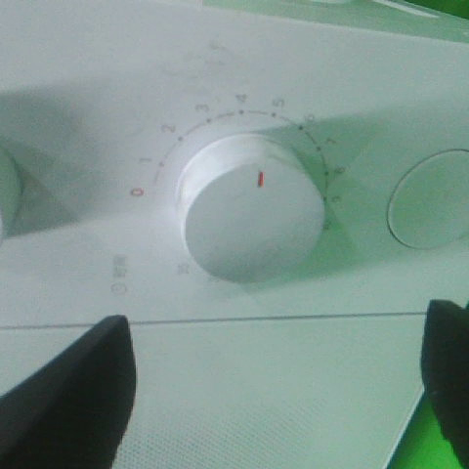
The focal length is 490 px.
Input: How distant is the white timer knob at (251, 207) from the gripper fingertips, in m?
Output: The fingertips are 0.034 m from the white timer knob at (251, 207).
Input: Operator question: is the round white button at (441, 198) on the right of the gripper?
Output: Yes
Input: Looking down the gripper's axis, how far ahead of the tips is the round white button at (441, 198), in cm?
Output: 3.8 cm forward.
